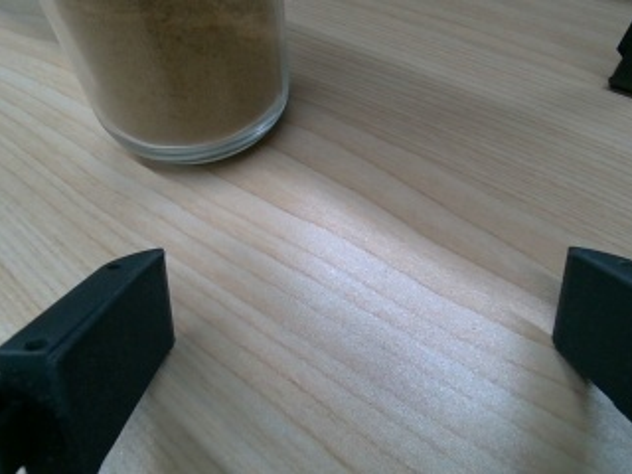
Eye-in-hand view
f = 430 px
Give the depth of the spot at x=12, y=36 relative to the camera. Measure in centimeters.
Roughly 20.1 cm from the viewpoint.
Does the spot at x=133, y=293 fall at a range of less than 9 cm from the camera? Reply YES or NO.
YES
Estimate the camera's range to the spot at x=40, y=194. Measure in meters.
Around 0.139 m.
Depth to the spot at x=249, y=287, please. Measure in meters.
Estimated at 0.118 m.
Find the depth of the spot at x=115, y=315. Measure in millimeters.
I'd estimate 68 mm.
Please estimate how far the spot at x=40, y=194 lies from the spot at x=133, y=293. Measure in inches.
Best guess: 3.6 in.
